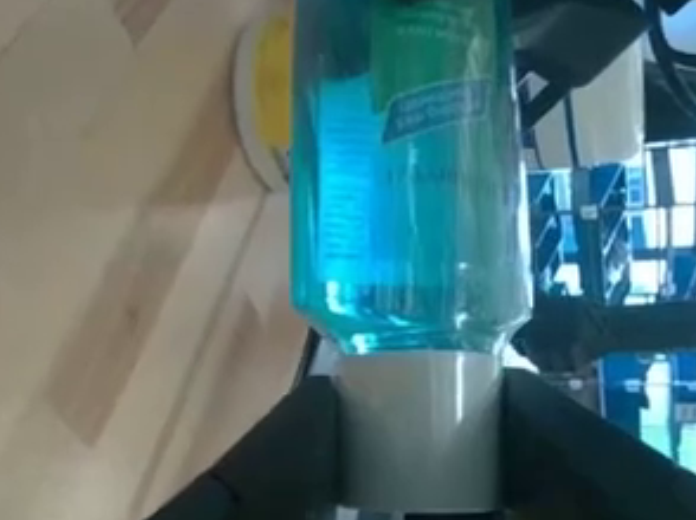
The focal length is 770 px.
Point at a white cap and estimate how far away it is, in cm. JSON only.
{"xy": [420, 426], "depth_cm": 9.4}
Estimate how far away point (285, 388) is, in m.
0.473
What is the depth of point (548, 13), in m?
0.153
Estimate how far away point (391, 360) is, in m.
0.097
